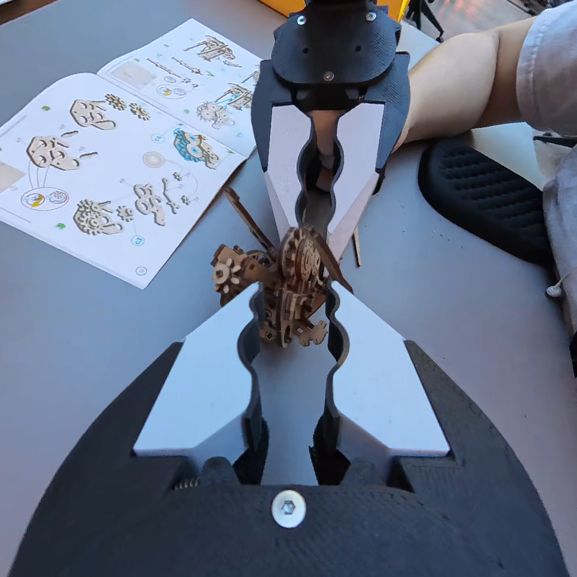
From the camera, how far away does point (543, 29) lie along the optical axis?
304mm

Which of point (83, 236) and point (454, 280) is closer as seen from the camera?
point (83, 236)

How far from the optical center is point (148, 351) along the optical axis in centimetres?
17.0

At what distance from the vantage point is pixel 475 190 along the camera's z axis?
318mm

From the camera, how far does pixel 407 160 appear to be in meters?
0.34

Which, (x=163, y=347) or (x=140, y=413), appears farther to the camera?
(x=163, y=347)

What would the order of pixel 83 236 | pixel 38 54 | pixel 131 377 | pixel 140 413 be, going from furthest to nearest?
pixel 38 54
pixel 83 236
pixel 131 377
pixel 140 413

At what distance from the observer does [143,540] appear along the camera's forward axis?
44 mm

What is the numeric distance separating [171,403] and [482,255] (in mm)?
335

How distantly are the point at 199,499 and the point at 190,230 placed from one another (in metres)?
0.19

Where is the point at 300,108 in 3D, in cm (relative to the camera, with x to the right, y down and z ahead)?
(0.8, -11.0, 18.6)

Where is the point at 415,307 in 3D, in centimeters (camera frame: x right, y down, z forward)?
(11.0, 1.7, 24.2)

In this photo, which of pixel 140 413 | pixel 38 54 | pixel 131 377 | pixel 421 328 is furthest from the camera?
pixel 38 54

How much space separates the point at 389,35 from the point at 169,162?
0.17 meters

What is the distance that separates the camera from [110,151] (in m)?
0.23

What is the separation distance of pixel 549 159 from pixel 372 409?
3030 mm

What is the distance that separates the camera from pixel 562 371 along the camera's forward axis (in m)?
0.25

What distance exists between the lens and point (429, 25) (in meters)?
2.69

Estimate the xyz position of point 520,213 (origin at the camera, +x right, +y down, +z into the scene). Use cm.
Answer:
(26.5, -8.3, 32.6)

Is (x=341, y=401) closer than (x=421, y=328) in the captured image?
Yes

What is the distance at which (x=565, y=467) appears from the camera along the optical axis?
0.679ft

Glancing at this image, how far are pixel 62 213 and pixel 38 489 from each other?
0.16m

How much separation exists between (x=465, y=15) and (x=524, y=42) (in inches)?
166.39
